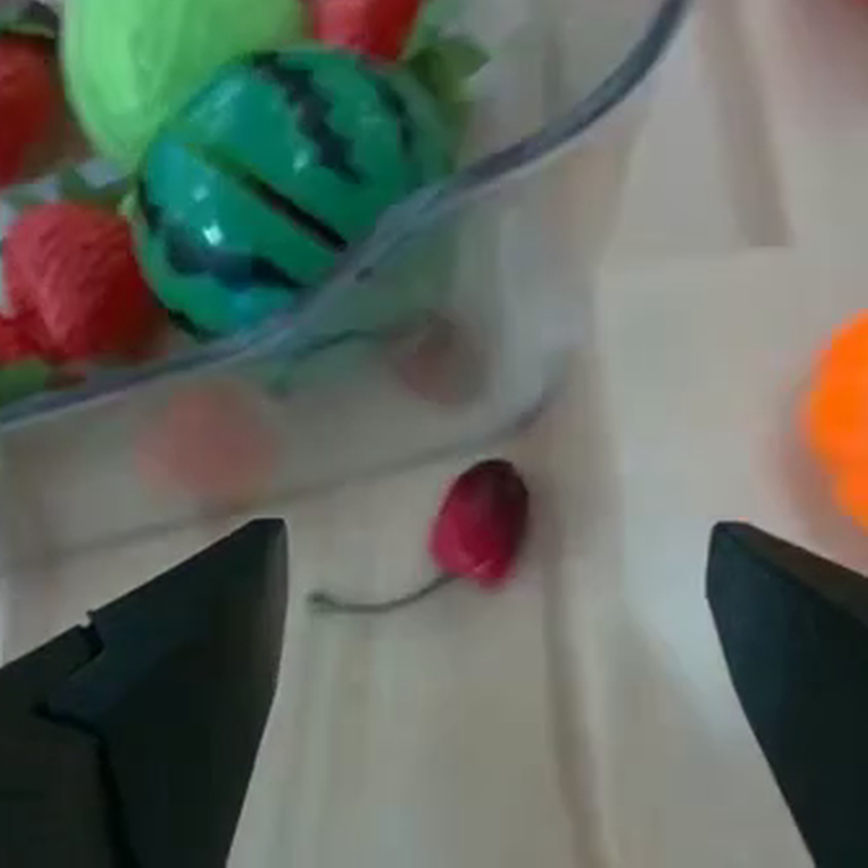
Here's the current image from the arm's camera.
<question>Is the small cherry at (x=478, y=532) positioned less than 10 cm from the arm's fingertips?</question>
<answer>Yes</answer>
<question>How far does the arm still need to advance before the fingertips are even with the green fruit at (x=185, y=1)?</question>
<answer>95 mm</answer>
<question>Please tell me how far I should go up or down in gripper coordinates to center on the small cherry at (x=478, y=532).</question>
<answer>21 mm down</answer>
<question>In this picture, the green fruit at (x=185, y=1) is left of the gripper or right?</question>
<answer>Left</answer>
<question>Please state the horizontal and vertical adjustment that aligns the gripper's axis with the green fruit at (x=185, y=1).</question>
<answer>60 mm left and 76 mm up</answer>
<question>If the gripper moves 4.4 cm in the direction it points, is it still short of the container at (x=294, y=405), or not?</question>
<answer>Yes</answer>
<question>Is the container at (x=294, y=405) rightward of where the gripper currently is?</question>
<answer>No</answer>
